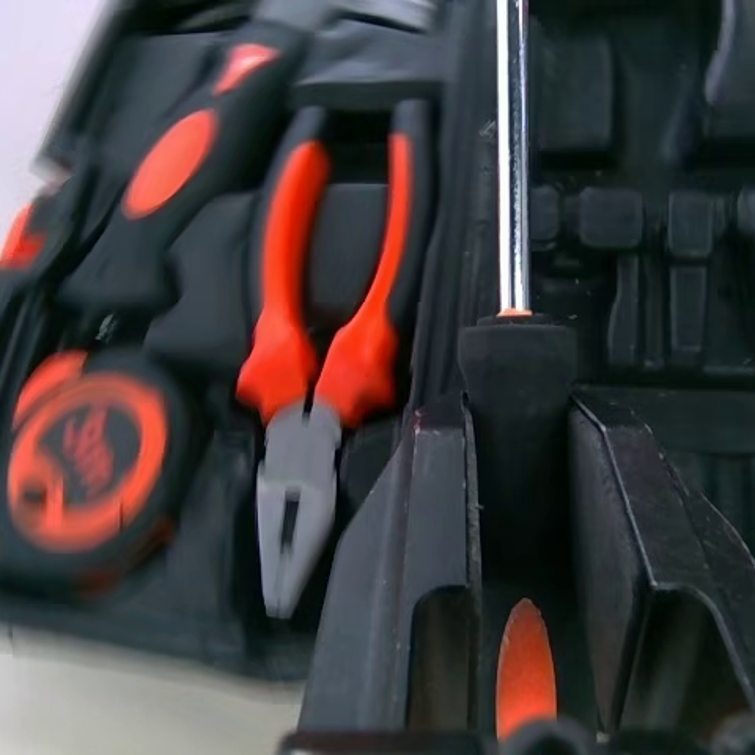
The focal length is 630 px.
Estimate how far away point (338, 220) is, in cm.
18.3
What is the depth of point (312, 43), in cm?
20.6
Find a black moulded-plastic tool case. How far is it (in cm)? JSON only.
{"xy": [751, 219], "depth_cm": 16.0}
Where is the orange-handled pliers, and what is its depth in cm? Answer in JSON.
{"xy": [296, 483], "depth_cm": 15.1}
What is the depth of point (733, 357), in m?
0.155
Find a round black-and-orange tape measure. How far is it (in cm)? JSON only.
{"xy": [93, 475], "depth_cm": 15.8}
